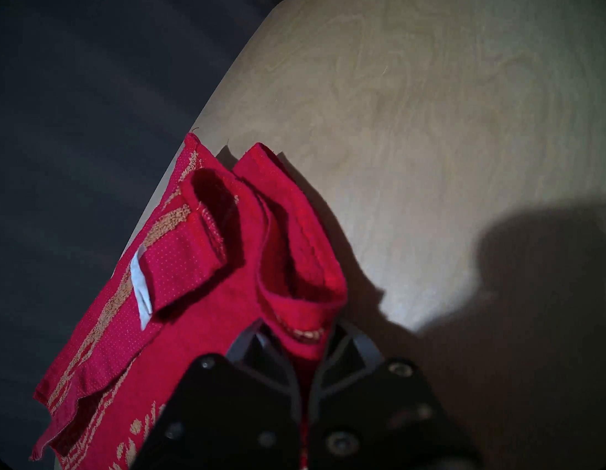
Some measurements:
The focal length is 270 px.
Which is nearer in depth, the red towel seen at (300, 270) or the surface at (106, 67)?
The red towel seen at (300, 270)
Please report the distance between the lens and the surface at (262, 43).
0.263m
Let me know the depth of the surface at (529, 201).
0.084m
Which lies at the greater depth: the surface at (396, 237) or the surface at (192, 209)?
The surface at (192, 209)
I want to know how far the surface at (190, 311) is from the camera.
0.144m
